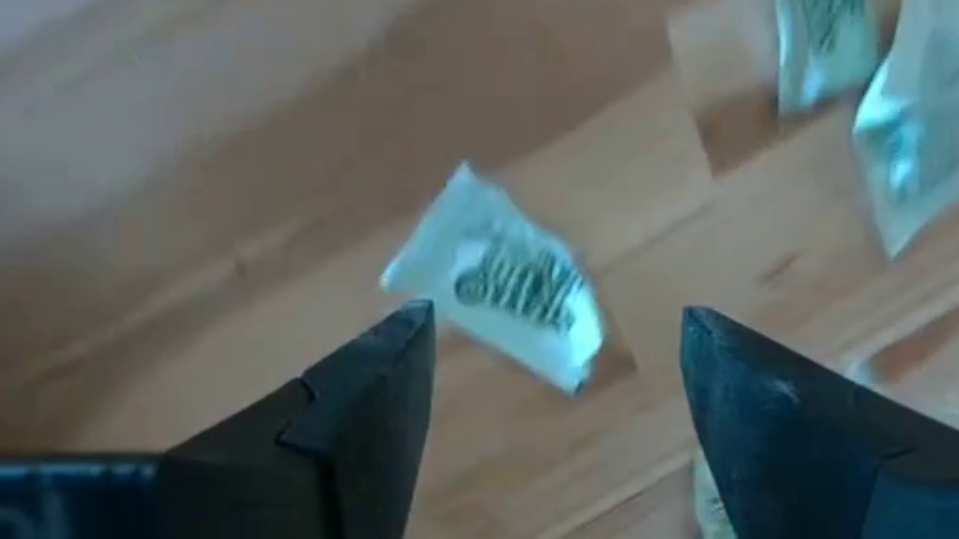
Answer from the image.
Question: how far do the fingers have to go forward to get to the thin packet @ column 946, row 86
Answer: About 2.7 inches along the axis.

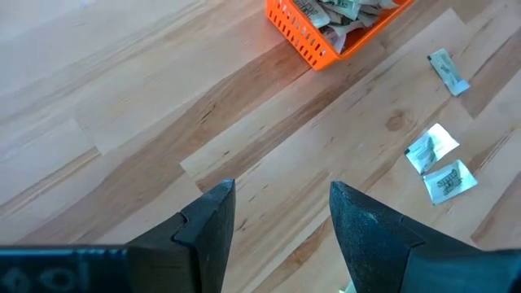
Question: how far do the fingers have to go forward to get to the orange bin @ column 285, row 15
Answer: About 7.7 inches along the axis.

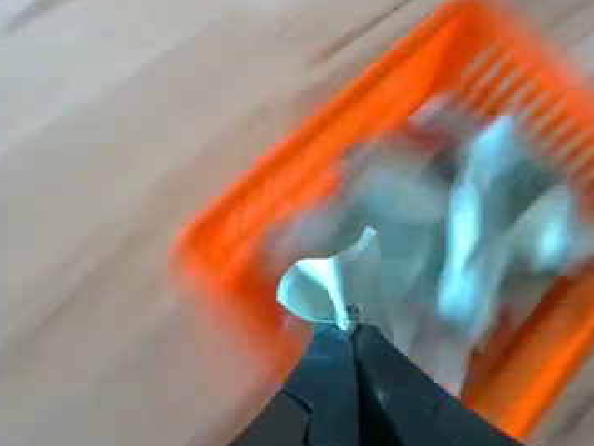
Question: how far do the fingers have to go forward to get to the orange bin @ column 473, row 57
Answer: About 5.5 inches along the axis.

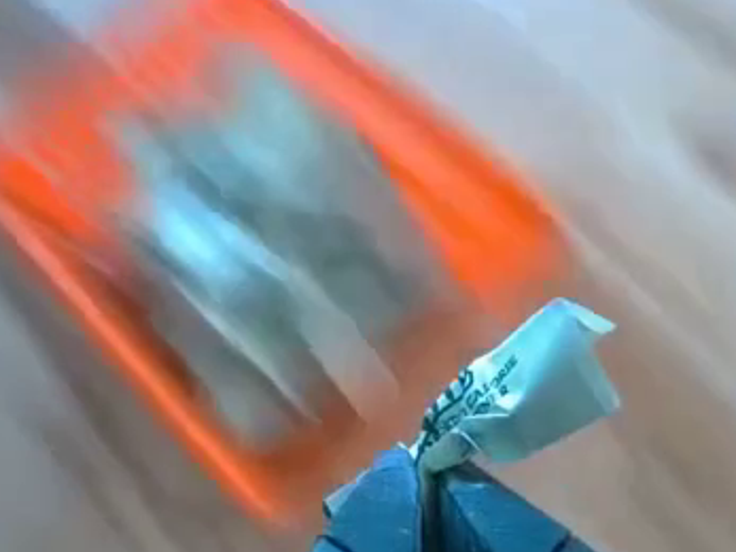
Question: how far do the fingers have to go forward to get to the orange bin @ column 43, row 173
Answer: About 6.9 inches along the axis.

